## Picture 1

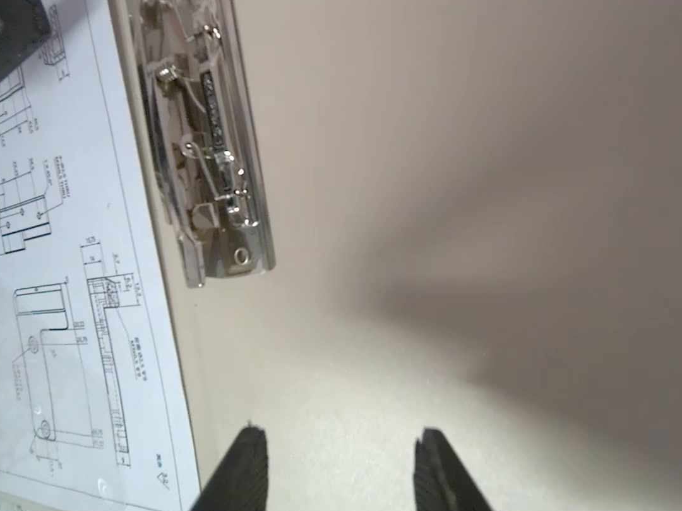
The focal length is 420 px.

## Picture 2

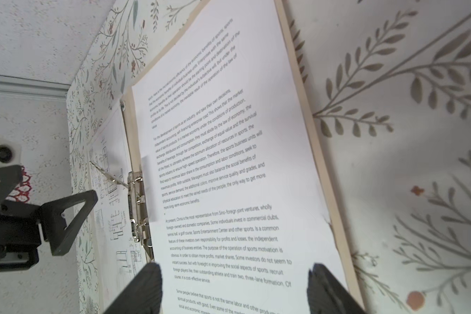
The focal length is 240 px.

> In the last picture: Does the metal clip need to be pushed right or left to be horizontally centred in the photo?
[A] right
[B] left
A
